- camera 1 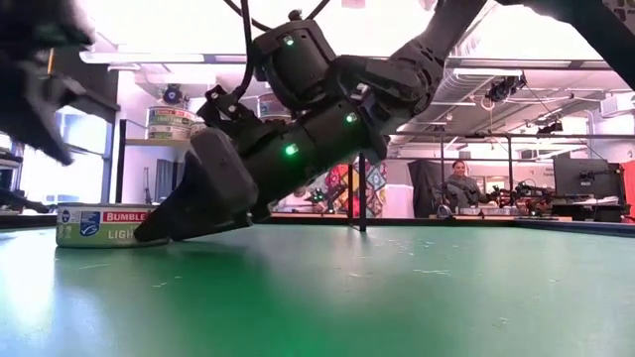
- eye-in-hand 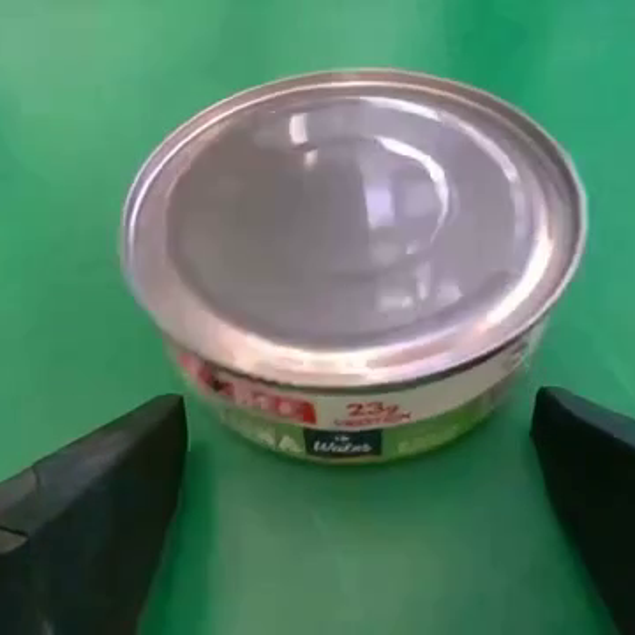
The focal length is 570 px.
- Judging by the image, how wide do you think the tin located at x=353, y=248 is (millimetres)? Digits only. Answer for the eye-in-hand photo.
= 80
